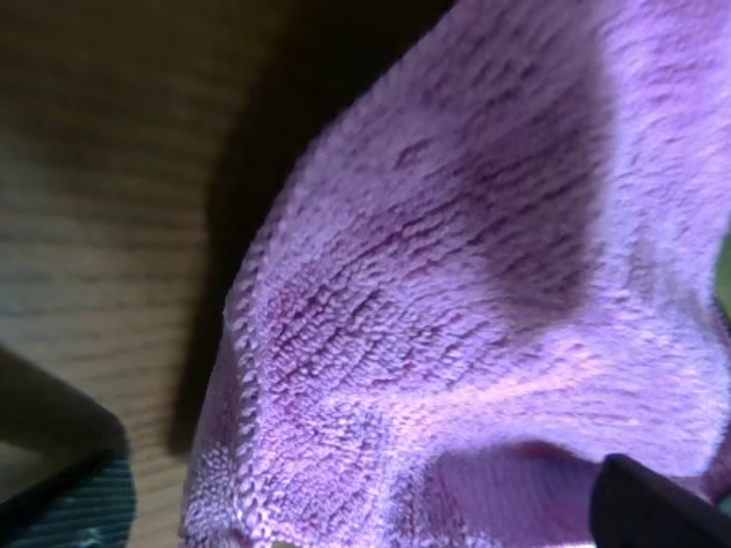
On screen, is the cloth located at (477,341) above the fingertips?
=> Yes.
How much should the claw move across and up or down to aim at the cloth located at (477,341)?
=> The offset is 2.5 centimeters to the right and 1.7 centimeters up.
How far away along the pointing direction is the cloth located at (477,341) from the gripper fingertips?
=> 2.1 centimeters forward.
